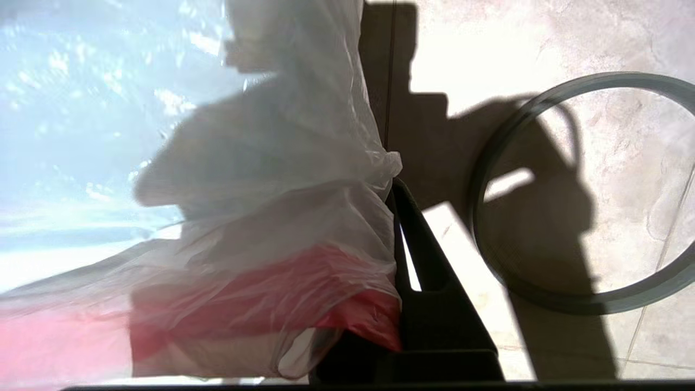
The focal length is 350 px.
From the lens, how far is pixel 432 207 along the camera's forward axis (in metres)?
0.38

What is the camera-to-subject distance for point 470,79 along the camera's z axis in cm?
34.1

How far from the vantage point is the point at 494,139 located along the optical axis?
0.35m

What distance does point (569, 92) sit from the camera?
0.33 metres

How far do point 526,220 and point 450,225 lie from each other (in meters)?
0.08

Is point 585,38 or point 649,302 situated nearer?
point 585,38

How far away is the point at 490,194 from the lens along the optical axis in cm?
37.2

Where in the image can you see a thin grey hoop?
(543, 282)

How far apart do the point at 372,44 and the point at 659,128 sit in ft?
0.94

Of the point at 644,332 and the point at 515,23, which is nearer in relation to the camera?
the point at 515,23

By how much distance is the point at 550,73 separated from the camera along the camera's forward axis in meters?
0.33

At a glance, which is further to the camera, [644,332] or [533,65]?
[644,332]

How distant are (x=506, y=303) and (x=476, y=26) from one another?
11.96 inches

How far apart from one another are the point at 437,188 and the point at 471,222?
0.178 ft

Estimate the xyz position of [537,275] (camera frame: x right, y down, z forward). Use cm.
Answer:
(21.3, 9.0, 39.2)

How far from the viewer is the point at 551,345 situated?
41.6cm

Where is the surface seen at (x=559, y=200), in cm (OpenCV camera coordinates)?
(22.2, 0.5, 36.5)

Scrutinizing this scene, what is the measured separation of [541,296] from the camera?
39.9 centimetres

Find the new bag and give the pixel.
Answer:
[260,260]
